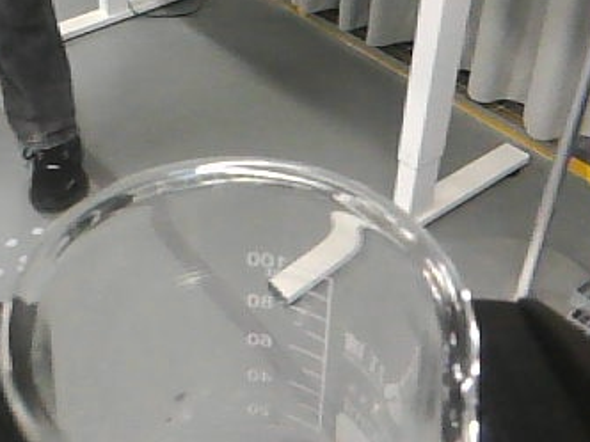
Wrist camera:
Estimate the camera's range to the spot at (x=537, y=249). In cm, please.
Answer:
147.3 cm
Would you say the spot at (x=550, y=377) lies more than 20 cm from where the camera is?
Answer:
no
The spot at (x=295, y=331) is how far from the camera (cm)?
Answer:
13.1 cm
The spot at (x=96, y=4) and the spot at (x=121, y=306): which of them is farther from the lens?
Answer:
the spot at (x=96, y=4)
Which one is more distant from the lens: the spot at (x=41, y=394) or the spot at (x=47, y=64)?
Answer:
the spot at (x=47, y=64)
